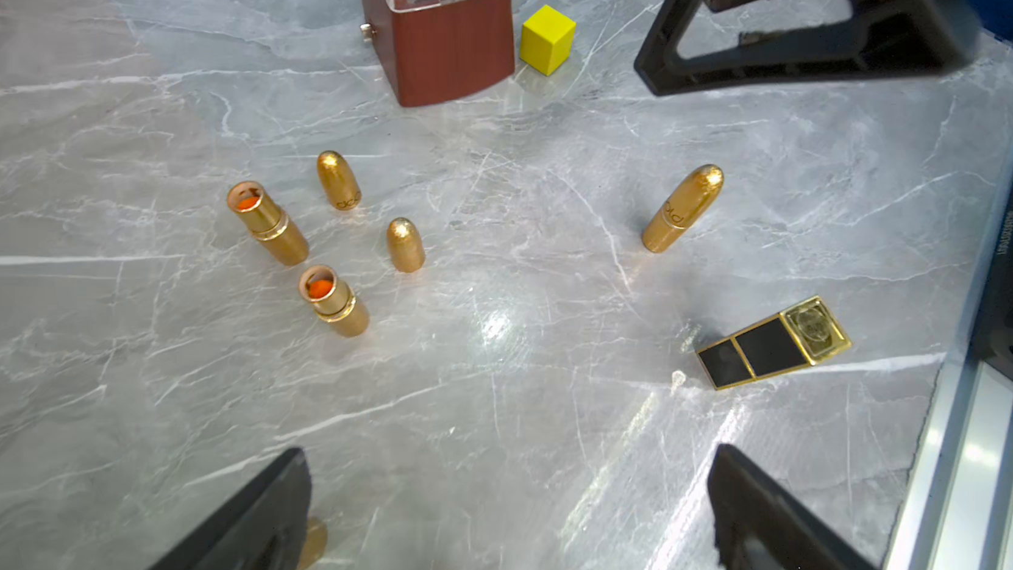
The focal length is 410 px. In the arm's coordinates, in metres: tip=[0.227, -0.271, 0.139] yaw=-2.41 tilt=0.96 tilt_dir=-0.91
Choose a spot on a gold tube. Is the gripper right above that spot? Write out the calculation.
Gold tube: at (336, 175)
Where the gripper would land: (489, 467)
Gap right in the picture ≈ -0.091 m
Gap up in the picture ≈ 0.138 m
Picture right, in the arm's axes = (cos(yaw), sin(yaw)) = (cos(-2.41), sin(-2.41)) = (-0.744, -0.668)
Picture up, in the arm's axes = (-sin(yaw), cos(yaw)) = (0.668, -0.744)
Move = gap right × picture right + gap up × picture up = -0.091 × (-0.744, -0.668) + 0.138 × (0.668, -0.744) = (0.160, -0.042) m
Goal = tip + move = (0.227, -0.271) + (0.160, -0.042) = (0.387, -0.313) m
Length of the move = √(0.160² + (-0.042)²) = 0.165 m
Lined up (within 0.02 m)? 0.165 ≥ 0.02, so no
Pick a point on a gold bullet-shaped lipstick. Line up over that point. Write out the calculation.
Gold bullet-shaped lipstick: at (698, 190)
Where the gripper would land: (489, 467)
Gap right in the picture ≈ 0.101 m
Gap up in the picture ≈ 0.116 m
Picture right, in the arm's axes = (cos(yaw), sin(yaw)) = (cos(-2.41), sin(-2.41)) = (-0.744, -0.668)
Picture up, in the arm's axes = (-sin(yaw), cos(yaw)) = (0.668, -0.744)
Move = gap right × picture right + gap up × picture up = 0.101 × (-0.744, -0.668) + 0.116 × (0.668, -0.744) = (0.002, -0.154) m
Goal = tip + move = (0.227, -0.271) + (0.002, -0.154) = (0.229, -0.425) m
Length of the move = √(0.002² + (-0.154)²) = 0.154 m
Lined up to begin with (within 0.02 m)? 0.154 ≥ 0.02, so no
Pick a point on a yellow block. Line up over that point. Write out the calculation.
Yellow block: at (547, 30)
Where the gripper would land: (489, 467)
Gap right in the picture ≈ 0.035 m
Gap up in the picture ≈ 0.263 m
Picture right, in the arm's axes = (cos(yaw), sin(yaw)) = (cos(-2.41), sin(-2.41)) = (-0.744, -0.668)
Picture up, in the arm's axes = (-sin(yaw), cos(yaw)) = (0.668, -0.744)
Move = gap right × picture right + gap up × picture up = 0.035 × (-0.744, -0.668) + 0.263 × (0.668, -0.744) = (0.150, -0.219) m
Goal = tip + move = (0.227, -0.271) + (0.150, -0.219) = (0.377, -0.490) m
Length of the move = √(0.150² + (-0.219)²) = 0.265 m
Lined up to begin with (within 0.02 m)? 0.265 ≥ 0.02, so no
